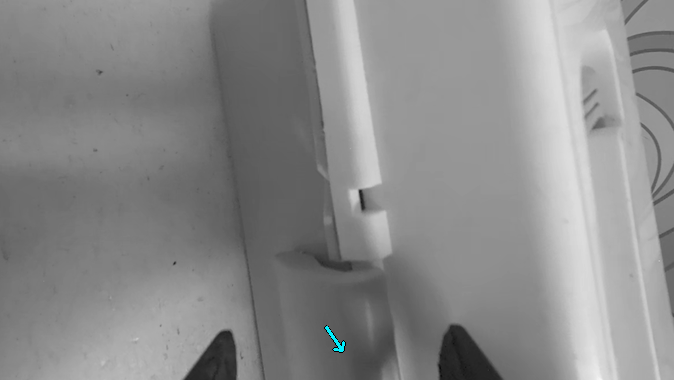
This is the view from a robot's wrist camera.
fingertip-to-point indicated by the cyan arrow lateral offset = right: 2mm
